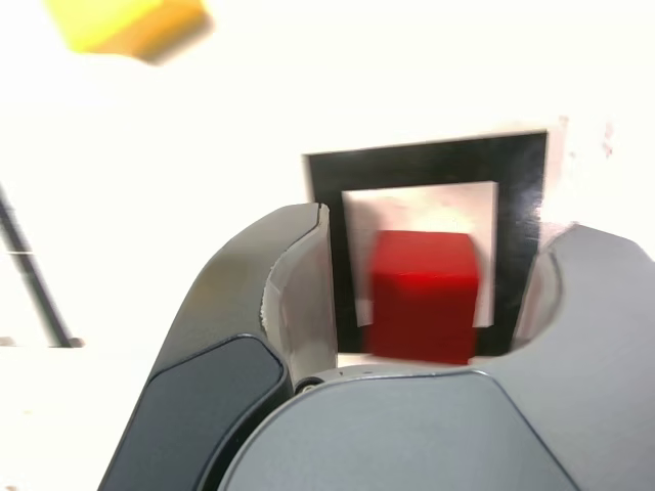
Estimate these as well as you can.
range to the point at x=415, y=150 (cm): 16.4
range to the point at x=232, y=172 (cm): 18.5
range to the point at x=148, y=296 (cm): 22.6
range to the point at x=232, y=201 (cm): 19.1
range to the point at x=85, y=264 (cm): 22.7
range to the point at x=80, y=346 (cm): 25.6
depth reading for the point at x=483, y=174 (cm): 16.2
